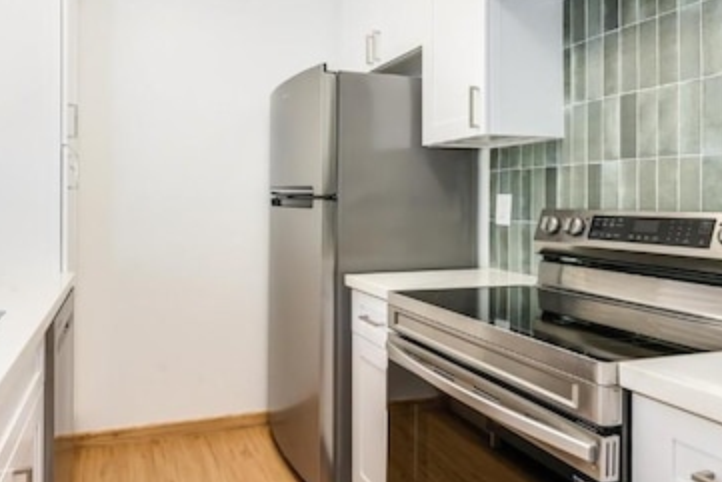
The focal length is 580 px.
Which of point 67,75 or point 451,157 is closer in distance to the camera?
point 67,75

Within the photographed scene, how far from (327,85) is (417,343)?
103cm

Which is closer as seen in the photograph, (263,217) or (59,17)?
(59,17)

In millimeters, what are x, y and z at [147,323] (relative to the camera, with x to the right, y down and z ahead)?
(-1062, 402, 2758)

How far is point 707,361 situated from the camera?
3.71ft

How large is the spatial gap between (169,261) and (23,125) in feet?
3.38

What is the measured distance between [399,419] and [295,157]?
1166mm

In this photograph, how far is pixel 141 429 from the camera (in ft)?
9.10

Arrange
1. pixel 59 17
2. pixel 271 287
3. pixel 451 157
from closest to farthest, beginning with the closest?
pixel 59 17
pixel 451 157
pixel 271 287

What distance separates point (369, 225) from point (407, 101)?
517mm

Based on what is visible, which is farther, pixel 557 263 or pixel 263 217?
pixel 263 217

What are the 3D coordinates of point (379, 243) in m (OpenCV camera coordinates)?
(0.06, 0.00, 2.27)

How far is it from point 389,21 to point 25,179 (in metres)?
1.63

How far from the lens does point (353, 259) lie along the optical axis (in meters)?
2.24

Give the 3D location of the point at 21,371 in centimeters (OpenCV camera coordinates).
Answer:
(-69, 26, 111)

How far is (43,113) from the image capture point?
1.96 m

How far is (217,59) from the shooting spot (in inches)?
111

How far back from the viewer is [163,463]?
257cm

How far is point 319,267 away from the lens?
2.24 metres

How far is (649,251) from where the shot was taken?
1610 millimetres

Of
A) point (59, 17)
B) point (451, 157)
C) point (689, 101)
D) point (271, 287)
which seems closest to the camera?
point (689, 101)

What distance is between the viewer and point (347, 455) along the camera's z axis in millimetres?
2293

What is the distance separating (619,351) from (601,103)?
0.96 metres
